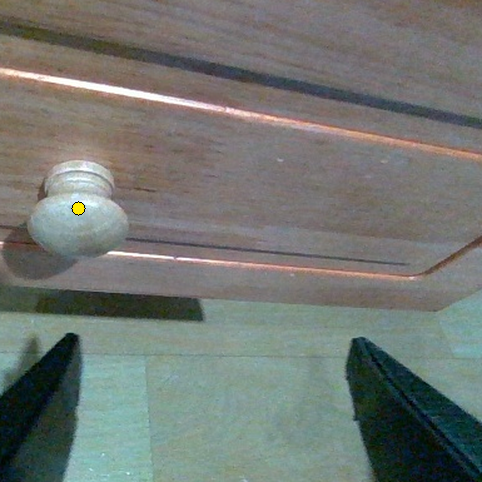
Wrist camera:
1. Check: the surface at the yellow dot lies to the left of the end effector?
yes
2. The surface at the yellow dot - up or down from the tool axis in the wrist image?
up
